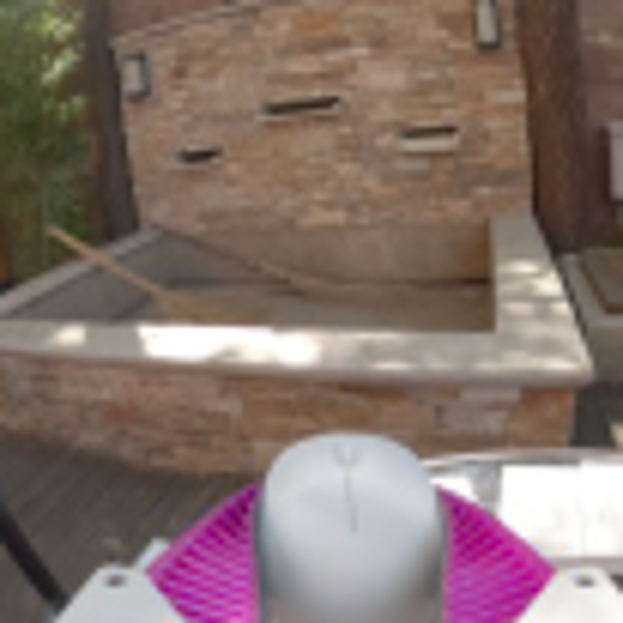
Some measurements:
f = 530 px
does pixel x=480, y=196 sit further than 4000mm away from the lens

no

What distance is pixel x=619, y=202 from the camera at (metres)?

2.799

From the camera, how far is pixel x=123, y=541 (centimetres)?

146.2

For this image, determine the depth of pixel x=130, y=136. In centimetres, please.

343.5

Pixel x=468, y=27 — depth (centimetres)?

250.8

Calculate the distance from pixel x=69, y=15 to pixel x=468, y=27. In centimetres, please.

271.0

